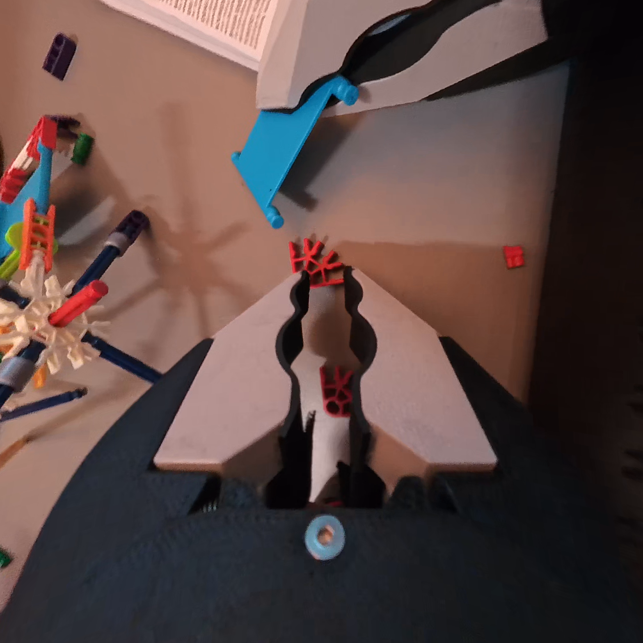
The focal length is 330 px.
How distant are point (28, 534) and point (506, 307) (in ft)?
1.028

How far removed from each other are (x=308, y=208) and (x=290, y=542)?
5.42 inches

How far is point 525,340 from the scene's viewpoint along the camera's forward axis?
0.439ft

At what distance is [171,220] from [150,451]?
0.146m

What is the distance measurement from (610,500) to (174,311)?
0.661 feet

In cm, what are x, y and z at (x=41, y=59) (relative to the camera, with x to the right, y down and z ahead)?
(-17.1, -16.0, 19.8)

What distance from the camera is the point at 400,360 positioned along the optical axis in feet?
0.284

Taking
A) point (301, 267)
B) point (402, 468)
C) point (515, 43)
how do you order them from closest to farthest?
point (402, 468)
point (515, 43)
point (301, 267)

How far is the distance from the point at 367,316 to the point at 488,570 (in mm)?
67

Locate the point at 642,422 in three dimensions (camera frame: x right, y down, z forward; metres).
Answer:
(0.105, 0.033, 0.107)

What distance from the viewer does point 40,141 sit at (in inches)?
6.76

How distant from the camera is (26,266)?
0.145m

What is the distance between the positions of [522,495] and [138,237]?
20.3 centimetres

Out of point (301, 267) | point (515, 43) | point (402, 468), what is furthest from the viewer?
point (301, 267)

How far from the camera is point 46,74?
0.198 meters

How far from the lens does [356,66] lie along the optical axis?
0.111 m

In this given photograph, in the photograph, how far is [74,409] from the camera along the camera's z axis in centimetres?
20.6

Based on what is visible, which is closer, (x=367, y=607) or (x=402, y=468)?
(x=367, y=607)

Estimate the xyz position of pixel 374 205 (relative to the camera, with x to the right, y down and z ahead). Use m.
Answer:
(0.024, -0.053, 0.148)

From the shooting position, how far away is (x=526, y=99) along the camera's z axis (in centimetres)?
12.7

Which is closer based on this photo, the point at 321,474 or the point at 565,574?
the point at 565,574

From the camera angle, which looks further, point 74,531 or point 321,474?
point 321,474

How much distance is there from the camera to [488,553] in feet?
0.159
